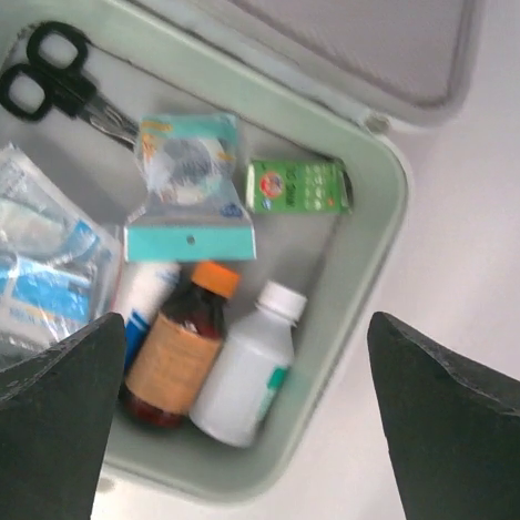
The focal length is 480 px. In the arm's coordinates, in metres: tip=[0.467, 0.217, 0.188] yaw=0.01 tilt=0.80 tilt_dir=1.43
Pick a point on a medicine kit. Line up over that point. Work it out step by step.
Medicine kit: at (260, 65)
Going straight down, the gripper lands at: (211, 272)
Offset right in the image ≈ 0.023 m
Offset up in the image ≈ 0.110 m
Image right, in the arm's axes = (cos(yaw), sin(yaw)) = (cos(0.01), sin(0.01)) = (1.000, 0.010)
Image up, in the arm's axes = (-sin(yaw), cos(yaw)) = (-0.010, 1.000)
Move = offset right × image right + offset up × image up = 0.023 × (1.000, 0.010) + 0.110 × (-0.010, 1.000) = (0.022, 0.110) m
Target = tip + move = (0.467, 0.217) + (0.022, 0.110) = (0.489, 0.327) m
Length of the move = √(0.022² + 0.110²) = 0.112 m
Lined up to begin with (within 0.02 m)? 0.112 ≥ 0.02, so no
